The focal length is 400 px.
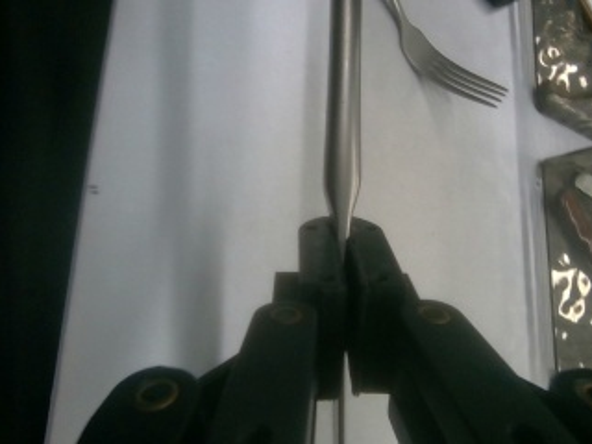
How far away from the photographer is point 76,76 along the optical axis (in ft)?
0.425

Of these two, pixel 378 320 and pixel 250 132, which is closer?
pixel 378 320

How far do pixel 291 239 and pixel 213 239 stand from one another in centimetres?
3.2

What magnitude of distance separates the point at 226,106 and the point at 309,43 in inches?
2.13

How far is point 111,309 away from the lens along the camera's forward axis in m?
0.123

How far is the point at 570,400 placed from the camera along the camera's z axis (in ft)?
0.180

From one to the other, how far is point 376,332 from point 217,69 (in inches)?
4.65

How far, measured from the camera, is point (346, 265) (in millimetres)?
89

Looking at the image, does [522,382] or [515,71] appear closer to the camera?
[522,382]

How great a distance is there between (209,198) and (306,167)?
4.5 cm

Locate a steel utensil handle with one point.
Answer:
(341, 111)

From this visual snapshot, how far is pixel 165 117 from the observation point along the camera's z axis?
14.0 cm

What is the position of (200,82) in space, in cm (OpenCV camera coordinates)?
(-3.5, -5.1, 14.8)

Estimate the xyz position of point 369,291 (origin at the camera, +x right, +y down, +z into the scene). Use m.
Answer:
(0.014, 0.013, 0.077)

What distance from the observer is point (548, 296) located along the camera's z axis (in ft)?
0.823

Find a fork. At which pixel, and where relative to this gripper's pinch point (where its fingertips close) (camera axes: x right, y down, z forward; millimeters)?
[446,63], offset (76, -99, 115)

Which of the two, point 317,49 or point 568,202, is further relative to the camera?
point 568,202

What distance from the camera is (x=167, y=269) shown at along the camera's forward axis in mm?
133

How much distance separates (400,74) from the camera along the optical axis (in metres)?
0.207
